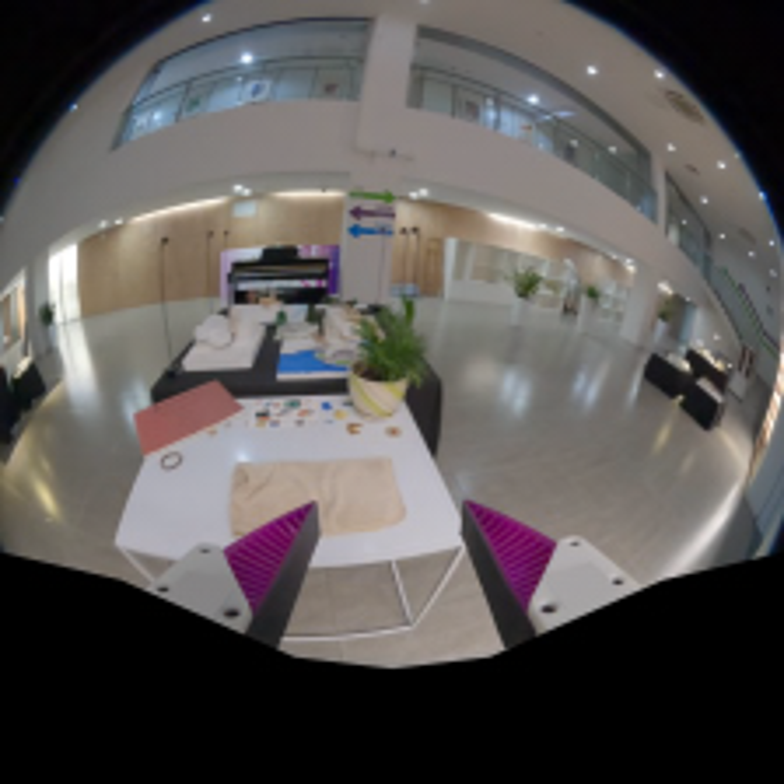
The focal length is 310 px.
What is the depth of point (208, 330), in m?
1.173
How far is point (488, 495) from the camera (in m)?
1.745
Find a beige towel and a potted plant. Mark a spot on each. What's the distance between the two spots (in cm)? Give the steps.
Beige towel: at (355, 495), depth ≈ 65.0 cm
Potted plant: at (390, 362), depth ≈ 82.1 cm
Difference in the image plane ≈ 31.7 cm
Depth difference = 82.1 − 65.0 = 17.1 cm
Total distance = √(difference in the image plane² + depth difference²) = √(31.7² + 17.1²) = 36.0 cm
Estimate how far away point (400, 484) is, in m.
0.712
